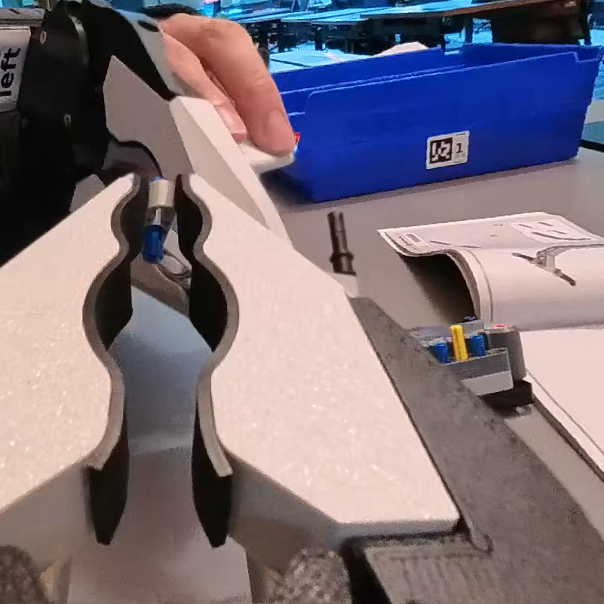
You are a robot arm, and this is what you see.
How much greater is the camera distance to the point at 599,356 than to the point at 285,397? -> 24.8 cm
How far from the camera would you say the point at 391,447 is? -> 7.8 cm
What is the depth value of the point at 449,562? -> 6.9 cm
